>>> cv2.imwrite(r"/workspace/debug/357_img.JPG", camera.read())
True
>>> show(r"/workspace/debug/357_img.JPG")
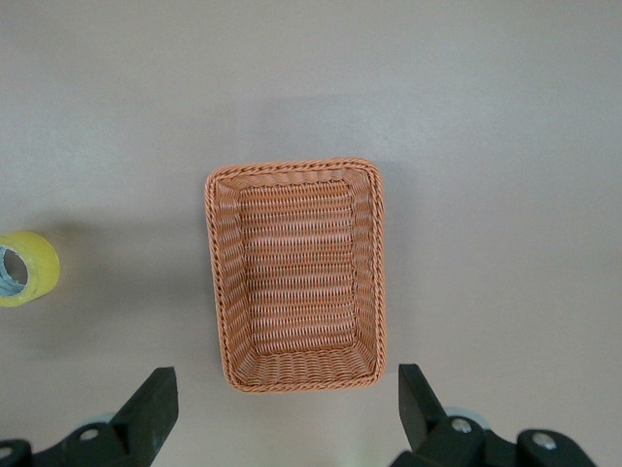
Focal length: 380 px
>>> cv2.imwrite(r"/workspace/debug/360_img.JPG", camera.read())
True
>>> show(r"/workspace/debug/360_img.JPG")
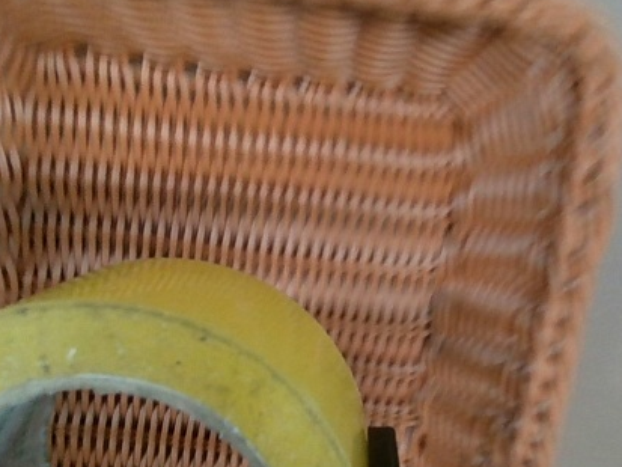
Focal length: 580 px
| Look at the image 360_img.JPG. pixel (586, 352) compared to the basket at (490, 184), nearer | basket at (490, 184) |
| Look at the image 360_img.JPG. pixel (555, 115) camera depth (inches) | 7 |
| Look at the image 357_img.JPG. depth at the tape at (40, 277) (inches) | 22 |
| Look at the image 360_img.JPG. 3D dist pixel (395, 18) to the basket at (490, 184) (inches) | 3 |
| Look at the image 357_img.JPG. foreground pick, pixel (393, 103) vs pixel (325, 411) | pixel (393, 103) |
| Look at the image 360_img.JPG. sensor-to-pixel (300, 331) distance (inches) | 5 |
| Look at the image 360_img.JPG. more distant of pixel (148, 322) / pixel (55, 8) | pixel (55, 8) |
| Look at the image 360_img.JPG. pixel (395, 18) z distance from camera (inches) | 7 |
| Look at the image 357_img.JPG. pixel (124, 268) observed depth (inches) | 24 |
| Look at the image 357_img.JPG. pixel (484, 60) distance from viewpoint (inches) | 21 |
